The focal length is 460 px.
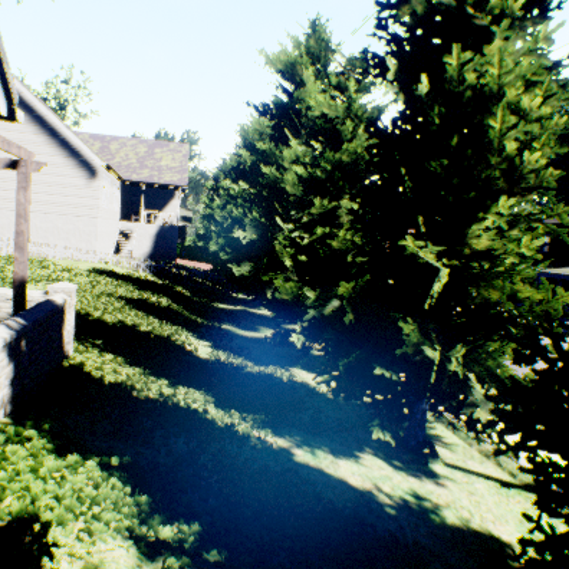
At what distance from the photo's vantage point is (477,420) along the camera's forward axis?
8.23 metres

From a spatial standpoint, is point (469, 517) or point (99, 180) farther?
point (99, 180)

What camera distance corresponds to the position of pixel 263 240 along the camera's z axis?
59.4ft

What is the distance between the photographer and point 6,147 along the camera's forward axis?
564 centimetres

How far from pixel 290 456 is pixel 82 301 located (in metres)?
11.2

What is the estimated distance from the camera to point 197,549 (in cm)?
396

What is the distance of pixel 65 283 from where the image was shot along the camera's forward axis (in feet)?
27.3

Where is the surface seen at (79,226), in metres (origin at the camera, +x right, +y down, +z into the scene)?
(-12.86, -3.63, 27.54)

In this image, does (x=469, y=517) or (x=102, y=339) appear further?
(x=102, y=339)

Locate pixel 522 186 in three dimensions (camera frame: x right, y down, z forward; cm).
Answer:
(370, -155, 765)

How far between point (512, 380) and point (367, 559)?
2335 millimetres

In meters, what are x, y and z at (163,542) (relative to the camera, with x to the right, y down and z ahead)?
(-1.01, 2.12, 3.71)

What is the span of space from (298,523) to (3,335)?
4.00 meters

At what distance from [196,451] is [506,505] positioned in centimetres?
483

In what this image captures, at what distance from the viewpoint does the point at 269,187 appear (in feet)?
59.7

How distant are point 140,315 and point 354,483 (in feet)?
34.3

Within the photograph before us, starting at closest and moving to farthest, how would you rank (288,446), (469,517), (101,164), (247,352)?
(469,517) → (288,446) → (247,352) → (101,164)

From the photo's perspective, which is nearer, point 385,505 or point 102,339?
point 385,505

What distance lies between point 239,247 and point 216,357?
22.2 ft

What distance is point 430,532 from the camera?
5.95 metres

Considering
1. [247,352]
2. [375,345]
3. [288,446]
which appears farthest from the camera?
[247,352]

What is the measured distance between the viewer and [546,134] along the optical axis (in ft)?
22.4

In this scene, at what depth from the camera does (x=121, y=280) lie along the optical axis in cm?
2149
